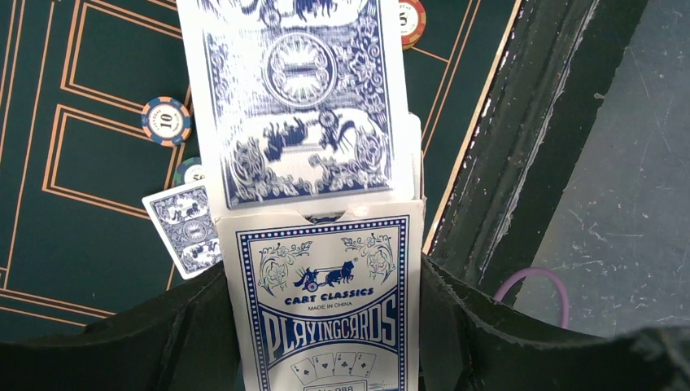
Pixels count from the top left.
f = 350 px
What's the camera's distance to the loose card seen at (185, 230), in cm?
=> 32.1 centimetres
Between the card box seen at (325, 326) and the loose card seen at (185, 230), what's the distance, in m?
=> 0.250 metres
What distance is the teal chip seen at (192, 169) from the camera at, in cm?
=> 30.8 centimetres
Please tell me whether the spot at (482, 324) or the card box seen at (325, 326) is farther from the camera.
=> the card box seen at (325, 326)
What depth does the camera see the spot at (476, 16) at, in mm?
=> 317 millimetres
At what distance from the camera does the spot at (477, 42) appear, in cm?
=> 32.1 centimetres
